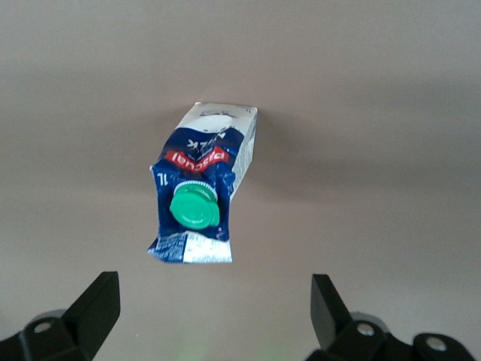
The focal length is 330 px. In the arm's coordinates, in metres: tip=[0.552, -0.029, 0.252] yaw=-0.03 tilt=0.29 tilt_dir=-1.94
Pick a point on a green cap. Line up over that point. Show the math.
Green cap: at (193, 206)
Spot straight below the gripper: (241, 170)
Error right in the image ≈ -0.025 m
Error up in the image ≈ 0.009 m (as if seen from straight overhead; perspective puts the point's pixel below the landing spot)
Image right, in the arm's axes = (cos(yaw), sin(yaw)) = (cos(-0.03), sin(-0.03)) = (1.000, -0.030)
Image up, in the arm's axes = (-sin(yaw), cos(yaw)) = (0.030, 1.000)
Move = error right * image right + error up * image up = -0.025 * (1.000, -0.030) + 0.009 * (0.030, 1.000) = (-0.025, 0.010) m
New position = tip + move = (0.552, -0.029) + (-0.025, 0.010) = (0.527, -0.019) m
Distance to move = sqrt((-0.025)^2 + 0.010^2) = 0.027 m
Lined up before moving (within 0.02 m)? 0.027 >= 0.02, so no
